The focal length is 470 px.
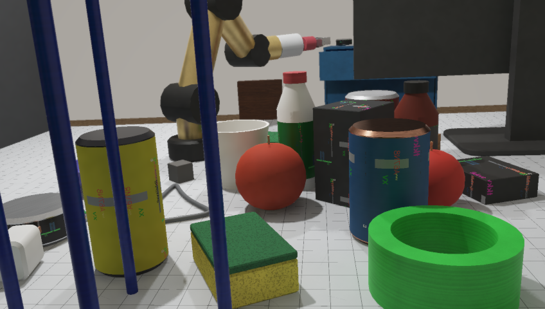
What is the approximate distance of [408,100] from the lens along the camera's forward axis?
1.912ft

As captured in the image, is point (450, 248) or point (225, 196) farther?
point (225, 196)

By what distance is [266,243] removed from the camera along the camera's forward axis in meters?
0.378

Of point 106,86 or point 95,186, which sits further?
point 95,186

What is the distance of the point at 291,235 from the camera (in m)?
0.477

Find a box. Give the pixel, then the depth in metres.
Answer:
[497,180], 0.524 metres

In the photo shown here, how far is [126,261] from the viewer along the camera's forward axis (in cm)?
37.3

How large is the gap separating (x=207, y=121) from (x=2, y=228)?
153mm

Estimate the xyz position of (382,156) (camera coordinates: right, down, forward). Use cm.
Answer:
(9.6, 0.2, 41.3)

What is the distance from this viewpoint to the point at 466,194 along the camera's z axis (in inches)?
21.97

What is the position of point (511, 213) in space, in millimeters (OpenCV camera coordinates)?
(254, 63, 502)

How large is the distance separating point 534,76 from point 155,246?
0.636 metres

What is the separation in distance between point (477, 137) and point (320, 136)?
386 millimetres

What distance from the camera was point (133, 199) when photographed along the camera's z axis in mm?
392

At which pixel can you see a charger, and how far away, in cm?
[26, 248], 40.9 cm

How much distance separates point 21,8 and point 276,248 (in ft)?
3.139

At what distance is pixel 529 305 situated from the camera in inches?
13.31

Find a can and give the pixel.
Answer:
(386, 169)

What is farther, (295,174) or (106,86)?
(295,174)

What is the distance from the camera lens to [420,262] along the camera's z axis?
12.22 inches
